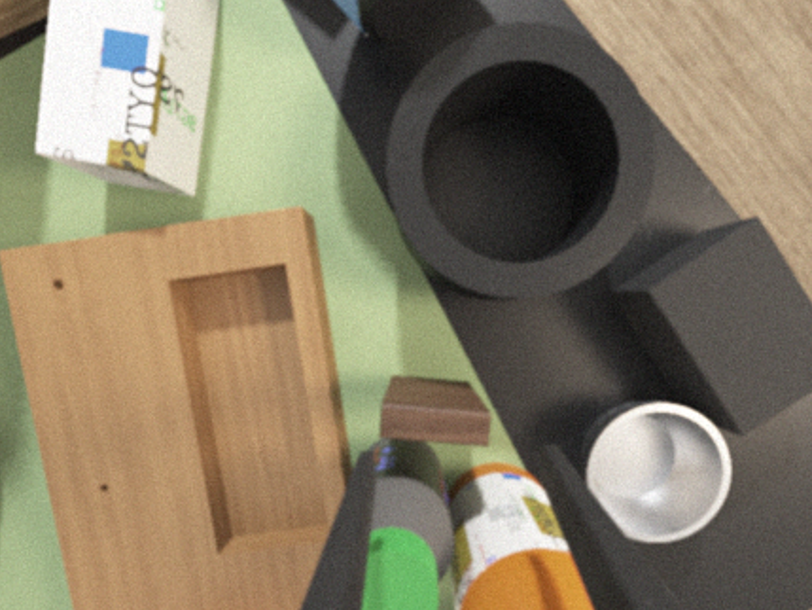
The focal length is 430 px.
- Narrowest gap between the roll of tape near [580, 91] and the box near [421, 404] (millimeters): 42
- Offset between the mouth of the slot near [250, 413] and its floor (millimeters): 17
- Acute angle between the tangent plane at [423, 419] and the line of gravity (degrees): 88
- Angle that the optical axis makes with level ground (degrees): 89
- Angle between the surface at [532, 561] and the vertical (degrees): 0
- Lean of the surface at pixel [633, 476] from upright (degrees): 90
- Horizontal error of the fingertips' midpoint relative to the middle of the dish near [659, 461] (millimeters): 104
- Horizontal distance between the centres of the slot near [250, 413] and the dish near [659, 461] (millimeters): 188
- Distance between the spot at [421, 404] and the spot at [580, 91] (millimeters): 137
